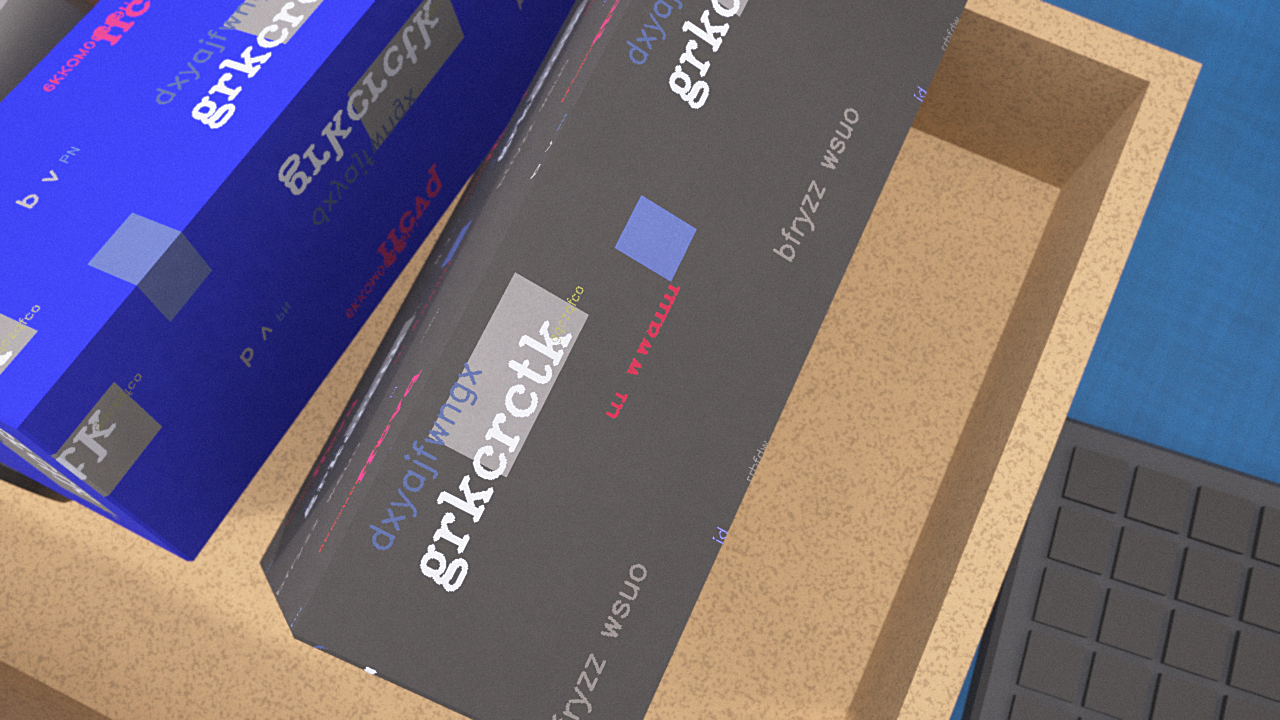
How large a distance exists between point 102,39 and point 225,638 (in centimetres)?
17.5

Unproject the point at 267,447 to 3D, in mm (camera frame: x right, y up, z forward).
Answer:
(-93, -22, 291)

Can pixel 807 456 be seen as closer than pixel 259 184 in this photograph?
No

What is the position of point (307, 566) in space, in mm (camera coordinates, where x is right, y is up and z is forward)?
(-64, -39, 223)

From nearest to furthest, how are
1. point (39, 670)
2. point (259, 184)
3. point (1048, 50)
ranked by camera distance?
point (259, 184)
point (1048, 50)
point (39, 670)

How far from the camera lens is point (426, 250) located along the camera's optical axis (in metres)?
0.38

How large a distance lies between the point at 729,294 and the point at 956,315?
17.1 centimetres

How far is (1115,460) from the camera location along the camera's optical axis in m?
0.35

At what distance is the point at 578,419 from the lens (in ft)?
0.70

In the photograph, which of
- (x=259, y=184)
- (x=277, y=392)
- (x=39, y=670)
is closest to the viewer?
(x=259, y=184)

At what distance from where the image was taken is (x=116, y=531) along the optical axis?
0.36 meters

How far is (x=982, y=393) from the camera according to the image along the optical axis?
359 millimetres

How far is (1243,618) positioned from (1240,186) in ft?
0.48

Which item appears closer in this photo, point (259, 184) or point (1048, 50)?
point (259, 184)

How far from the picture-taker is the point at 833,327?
37.4 centimetres

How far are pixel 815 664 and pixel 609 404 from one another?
0.540 ft

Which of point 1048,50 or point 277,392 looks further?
point 1048,50

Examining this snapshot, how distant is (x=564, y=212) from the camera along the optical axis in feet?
0.71

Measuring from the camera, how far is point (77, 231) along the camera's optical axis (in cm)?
24.8

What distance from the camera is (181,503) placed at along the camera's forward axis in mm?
270

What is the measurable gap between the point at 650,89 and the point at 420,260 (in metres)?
0.17

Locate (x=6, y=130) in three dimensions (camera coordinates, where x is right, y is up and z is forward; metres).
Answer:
(-0.146, 0.053, 0.269)

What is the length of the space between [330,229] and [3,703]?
155 millimetres
